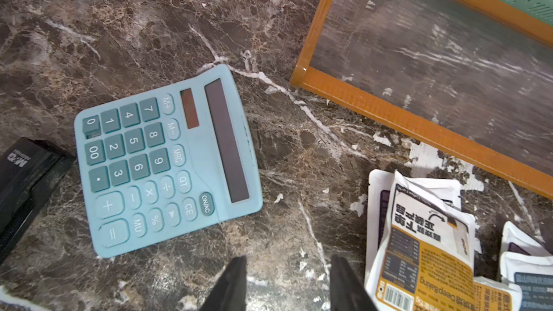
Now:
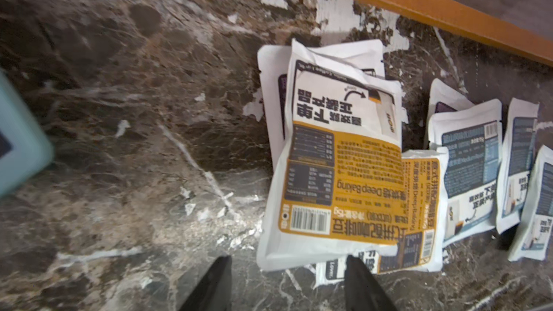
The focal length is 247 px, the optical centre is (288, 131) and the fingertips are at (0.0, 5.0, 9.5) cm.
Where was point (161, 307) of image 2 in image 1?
out of view
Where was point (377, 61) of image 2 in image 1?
[455, 195]
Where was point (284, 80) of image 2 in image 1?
[386, 195]
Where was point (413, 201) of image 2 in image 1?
out of view
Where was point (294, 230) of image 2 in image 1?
[386, 302]
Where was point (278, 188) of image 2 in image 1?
[377, 267]
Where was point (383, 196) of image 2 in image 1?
[456, 302]
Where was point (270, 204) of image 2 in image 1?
[371, 276]
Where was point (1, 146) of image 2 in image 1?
[243, 195]
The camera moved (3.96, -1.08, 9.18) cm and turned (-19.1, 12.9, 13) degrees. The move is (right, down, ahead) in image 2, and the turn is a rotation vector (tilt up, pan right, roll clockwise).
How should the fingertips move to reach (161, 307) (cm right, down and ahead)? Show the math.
In image 1: out of view, so can't triangulate
Depth ≈ 15.9 cm
Right of the camera ≈ -8.2 cm
Down from the camera ≈ 10.6 cm
From the fingertips = (right, down, depth) − fingertips = (-8.2, 10.6, 15.9) − (0.0, 5.0, 9.5) = (-8.2, 5.6, 6.4) cm
Is that point where the fingertips would close? no
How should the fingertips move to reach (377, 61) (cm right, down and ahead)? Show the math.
In image 1: (455, 195)
Lens distortion: small, but non-square pixels can throw off triangulation
Depth ≈ 18.3 cm
Right of the camera ≈ 6.6 cm
Down from the camera ≈ -4.9 cm
From the fingertips = (right, down, depth) − fingertips = (6.6, -4.9, 18.3) − (0.0, 5.0, 9.5) = (6.6, -9.9, 8.8) cm
Is that point where the fingertips would close? no
